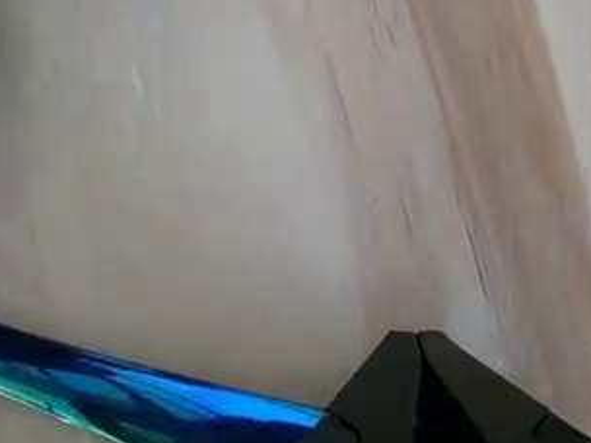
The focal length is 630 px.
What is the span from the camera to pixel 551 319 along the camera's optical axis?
103mm

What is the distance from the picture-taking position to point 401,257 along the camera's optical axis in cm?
10.4

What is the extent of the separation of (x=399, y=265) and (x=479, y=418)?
37 mm

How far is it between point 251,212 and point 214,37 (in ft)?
0.102

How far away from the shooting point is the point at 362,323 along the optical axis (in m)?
0.102

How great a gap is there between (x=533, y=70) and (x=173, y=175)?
0.213ft

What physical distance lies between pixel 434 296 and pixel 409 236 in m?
0.011

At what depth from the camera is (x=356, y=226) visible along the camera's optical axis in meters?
0.105

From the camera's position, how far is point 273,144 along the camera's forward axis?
108 mm

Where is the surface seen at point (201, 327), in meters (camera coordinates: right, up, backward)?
(-0.015, -0.017, -0.104)

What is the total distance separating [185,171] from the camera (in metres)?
0.108

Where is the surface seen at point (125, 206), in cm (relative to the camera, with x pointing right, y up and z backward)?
(-2.8, 0.2, -10.7)

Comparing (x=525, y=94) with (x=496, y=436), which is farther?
(x=525, y=94)

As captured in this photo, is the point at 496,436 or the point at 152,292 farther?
the point at 152,292

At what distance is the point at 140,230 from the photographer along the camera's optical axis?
0.350ft

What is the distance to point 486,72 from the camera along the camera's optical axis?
4.32 inches

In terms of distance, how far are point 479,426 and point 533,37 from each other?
0.073 m

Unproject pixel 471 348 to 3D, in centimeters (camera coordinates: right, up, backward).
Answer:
(2.9, -2.1, -10.0)

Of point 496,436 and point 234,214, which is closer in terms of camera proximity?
point 496,436

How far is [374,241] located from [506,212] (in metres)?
0.023

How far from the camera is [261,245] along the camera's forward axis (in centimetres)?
10.5
